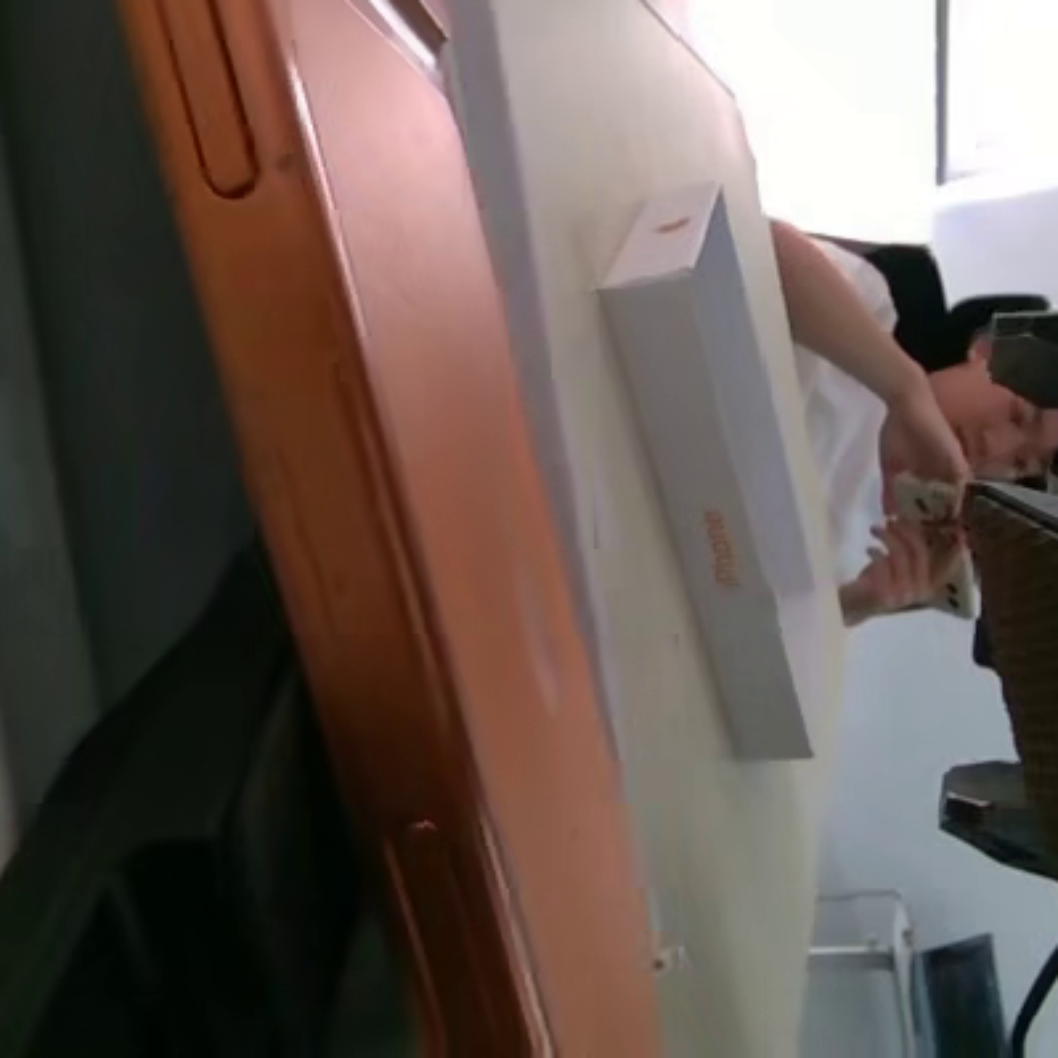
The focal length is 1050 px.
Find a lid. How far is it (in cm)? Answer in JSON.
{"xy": [714, 462], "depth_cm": 32.8}
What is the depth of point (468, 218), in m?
0.10
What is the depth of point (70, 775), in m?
0.06
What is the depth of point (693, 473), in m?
0.33
